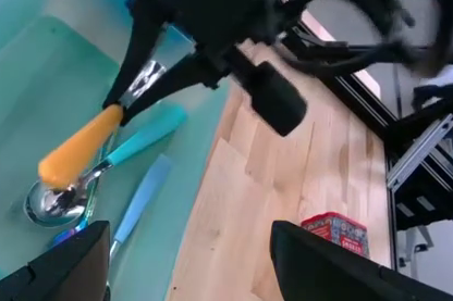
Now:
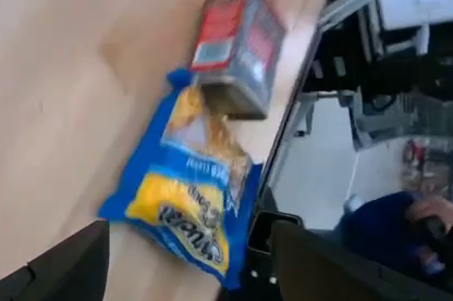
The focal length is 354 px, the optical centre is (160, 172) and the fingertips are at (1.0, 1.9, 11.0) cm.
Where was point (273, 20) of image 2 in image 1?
[354, 227]
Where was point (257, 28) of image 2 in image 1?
[345, 236]
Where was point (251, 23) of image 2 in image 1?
[339, 235]
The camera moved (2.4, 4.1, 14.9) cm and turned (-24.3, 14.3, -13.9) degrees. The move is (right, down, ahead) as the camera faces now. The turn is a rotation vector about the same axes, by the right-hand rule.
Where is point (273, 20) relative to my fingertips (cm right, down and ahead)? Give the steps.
Same point in image 1: (354, 227)
Lens distortion: small
With the camera's turn undone = (354, 227) rotated by (24.3, -14.3, 13.9) degrees = (252, 108)
Disparity in y = 108 - 20 = 88 px
Pixels from centre = 108 - 172 = -64 px
Depth = (focal length * move down - pixels from centre * move ahead) / disparity = (354 * 4.1 - (-64) * 14.9) / 88 = (1451.4 - (-953.6)) / 88 = 2405 / 88 = 27.3 cm
Right of the camera ~ 8.8 cm
Down from the camera ~ -11.9 cm
Offset = (right, down, depth) - fingertips = (8.8, -11.9, 27.3) - (1.0, 1.9, 11.0) = (7.8, -13.8, 16.3) cm
Would closing now pinch that exact spot? no
